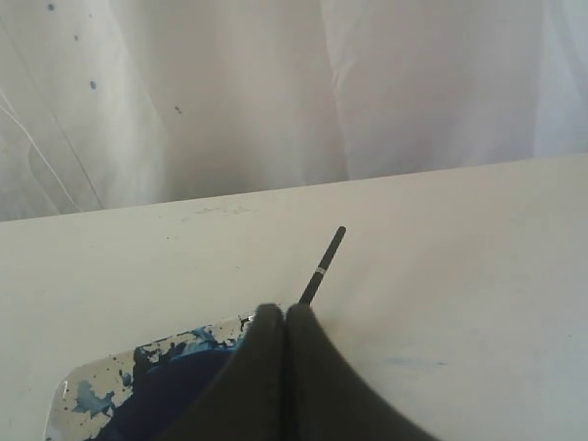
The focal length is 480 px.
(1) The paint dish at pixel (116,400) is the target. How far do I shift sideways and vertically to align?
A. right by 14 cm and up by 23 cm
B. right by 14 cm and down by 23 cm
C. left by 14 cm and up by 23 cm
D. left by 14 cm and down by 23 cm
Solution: D
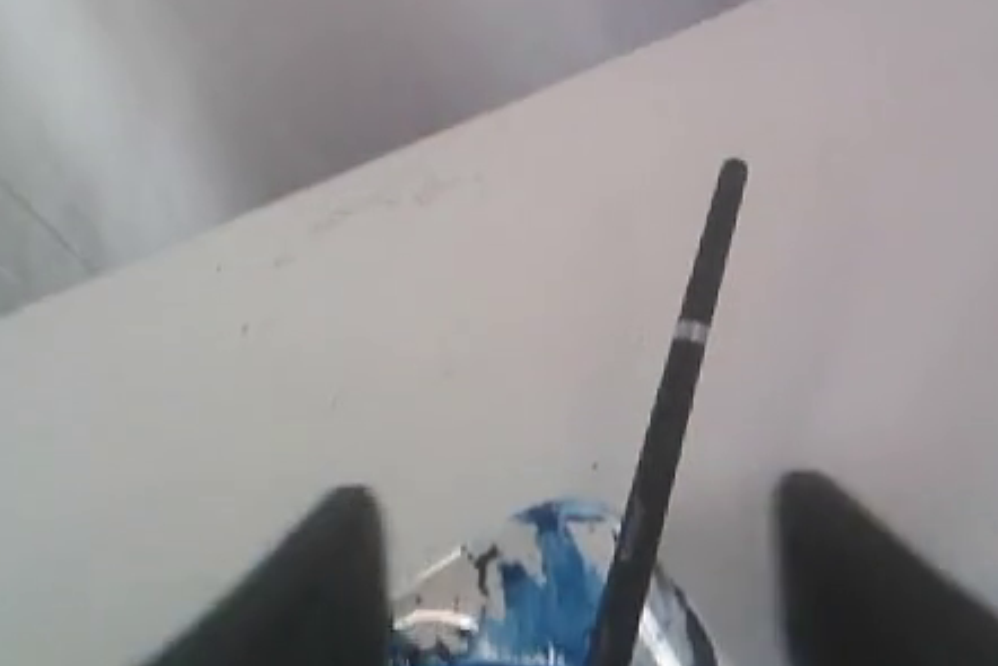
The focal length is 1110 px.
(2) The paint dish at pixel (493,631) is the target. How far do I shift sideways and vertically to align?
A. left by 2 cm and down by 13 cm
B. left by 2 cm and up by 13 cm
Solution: A
